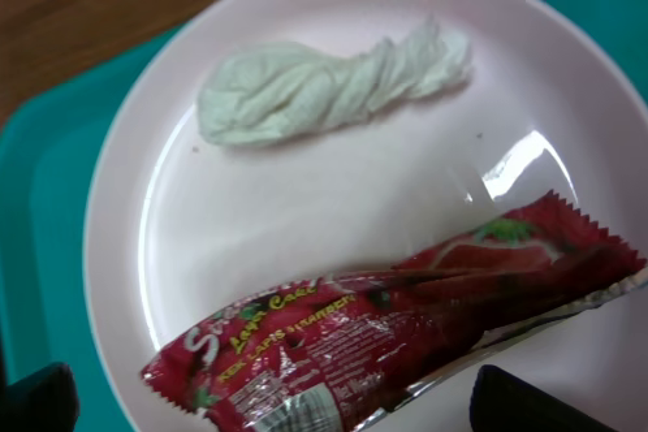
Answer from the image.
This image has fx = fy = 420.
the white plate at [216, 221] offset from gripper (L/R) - 0.9 inches left.
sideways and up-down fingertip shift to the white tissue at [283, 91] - 0.1 inches right and 2.2 inches up.
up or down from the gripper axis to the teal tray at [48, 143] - Up.
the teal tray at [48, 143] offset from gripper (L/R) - 4.4 inches left.
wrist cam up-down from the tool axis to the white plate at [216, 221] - 0.3 inches up.
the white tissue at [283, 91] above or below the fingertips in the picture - Above.
